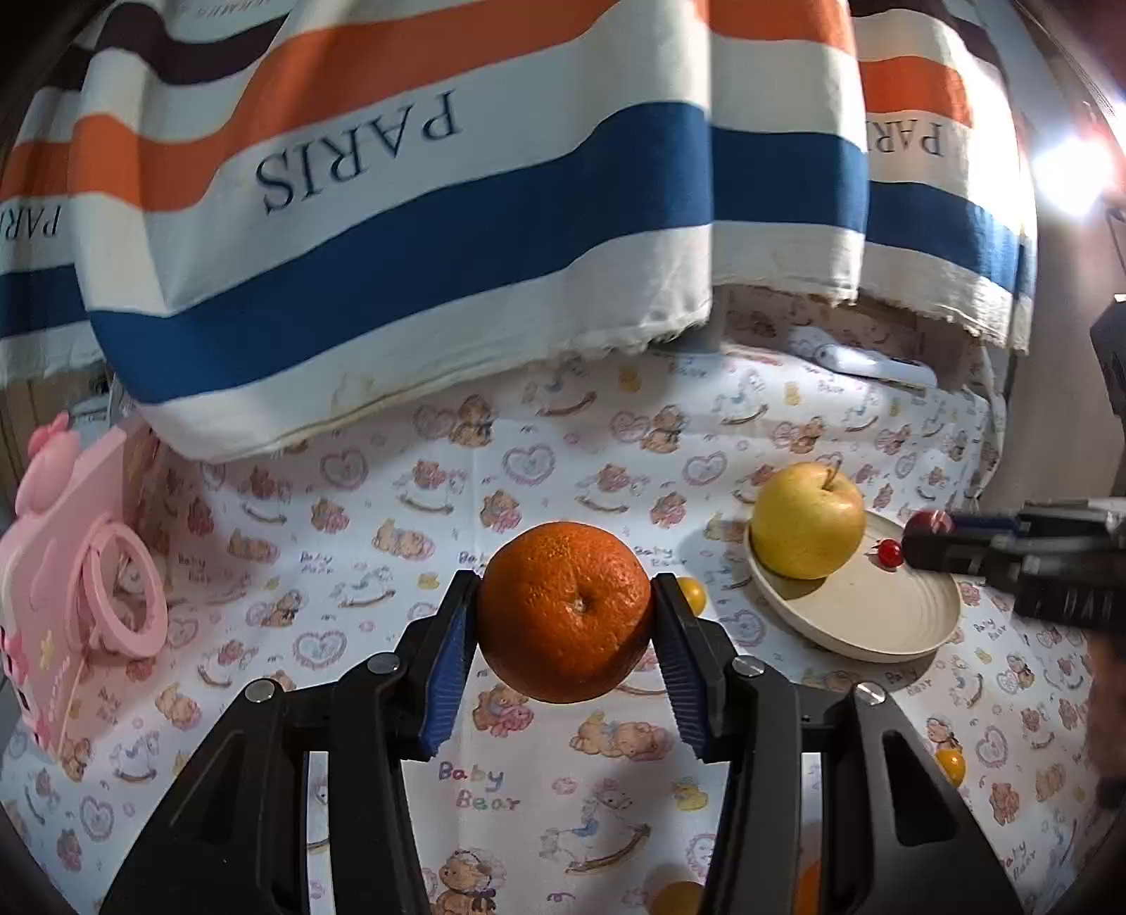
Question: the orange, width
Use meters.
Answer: Approx. 0.044 meters

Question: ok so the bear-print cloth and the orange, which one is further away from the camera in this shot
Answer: The bear-print cloth

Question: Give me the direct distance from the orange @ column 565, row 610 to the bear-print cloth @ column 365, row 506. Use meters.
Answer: Approx. 0.244 meters

